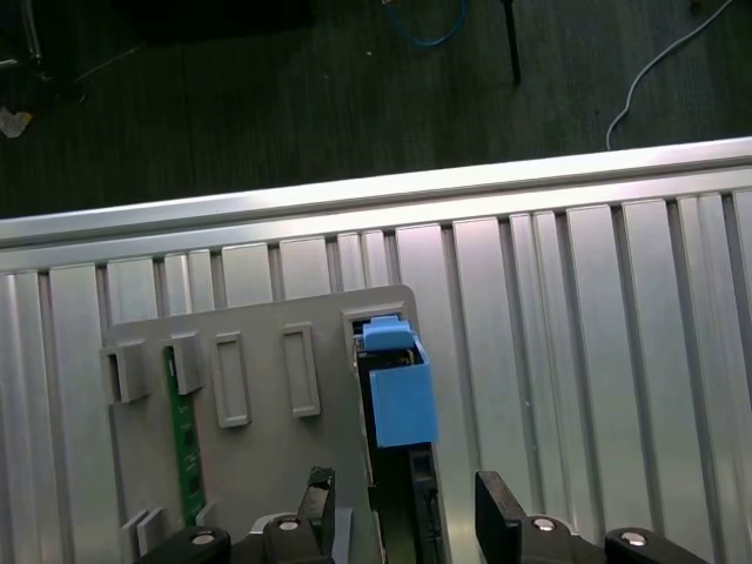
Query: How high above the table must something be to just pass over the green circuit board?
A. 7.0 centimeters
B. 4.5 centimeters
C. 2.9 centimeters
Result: C
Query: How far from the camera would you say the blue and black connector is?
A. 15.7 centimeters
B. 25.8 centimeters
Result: A
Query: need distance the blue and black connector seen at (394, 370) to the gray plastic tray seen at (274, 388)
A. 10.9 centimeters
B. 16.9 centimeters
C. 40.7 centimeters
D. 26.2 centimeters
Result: B
